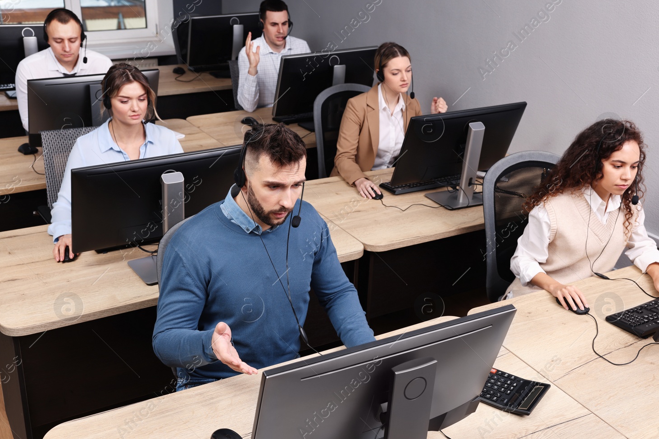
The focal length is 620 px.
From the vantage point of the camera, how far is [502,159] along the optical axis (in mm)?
2265

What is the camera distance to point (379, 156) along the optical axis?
3136 mm

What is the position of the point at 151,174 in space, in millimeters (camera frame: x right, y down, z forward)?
(-530, -134, 1863)

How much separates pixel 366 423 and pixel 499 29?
2.50 meters

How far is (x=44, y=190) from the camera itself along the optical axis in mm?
2801

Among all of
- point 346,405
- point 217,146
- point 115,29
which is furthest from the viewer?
point 115,29

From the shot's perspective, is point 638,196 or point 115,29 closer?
point 638,196

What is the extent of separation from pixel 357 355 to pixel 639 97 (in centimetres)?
209

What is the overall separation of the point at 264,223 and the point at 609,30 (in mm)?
1888

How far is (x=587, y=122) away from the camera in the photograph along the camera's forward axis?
2.80 metres

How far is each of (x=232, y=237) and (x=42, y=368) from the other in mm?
844

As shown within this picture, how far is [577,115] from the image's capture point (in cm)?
284

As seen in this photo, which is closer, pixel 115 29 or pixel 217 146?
pixel 217 146

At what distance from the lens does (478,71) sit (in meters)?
3.31

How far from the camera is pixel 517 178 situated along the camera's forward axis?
2.29m

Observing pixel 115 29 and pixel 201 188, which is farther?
pixel 115 29

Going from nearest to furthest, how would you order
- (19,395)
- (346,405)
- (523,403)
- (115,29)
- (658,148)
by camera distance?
(346,405) < (523,403) < (19,395) < (658,148) < (115,29)

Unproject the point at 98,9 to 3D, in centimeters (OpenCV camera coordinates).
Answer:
(-207, -188, 560)

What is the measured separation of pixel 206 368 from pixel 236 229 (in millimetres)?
376

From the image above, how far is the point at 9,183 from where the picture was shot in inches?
106

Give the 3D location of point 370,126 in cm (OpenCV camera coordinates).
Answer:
(20, -44, 297)

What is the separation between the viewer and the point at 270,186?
154 cm

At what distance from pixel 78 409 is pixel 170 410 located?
0.82m
